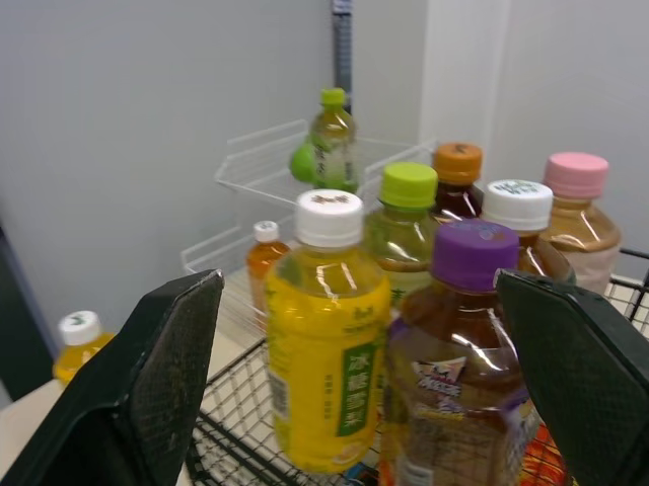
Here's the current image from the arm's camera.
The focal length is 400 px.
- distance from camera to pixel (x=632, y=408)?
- 0.060m
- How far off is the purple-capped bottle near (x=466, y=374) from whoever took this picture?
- 0.147m
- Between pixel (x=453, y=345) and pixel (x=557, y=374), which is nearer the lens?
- Pixel (x=557, y=374)
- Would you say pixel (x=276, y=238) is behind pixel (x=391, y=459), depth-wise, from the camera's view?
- Yep
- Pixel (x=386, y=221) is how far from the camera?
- 0.219m
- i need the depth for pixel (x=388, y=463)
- 0.202m
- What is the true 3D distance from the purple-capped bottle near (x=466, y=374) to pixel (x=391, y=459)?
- 0.081m
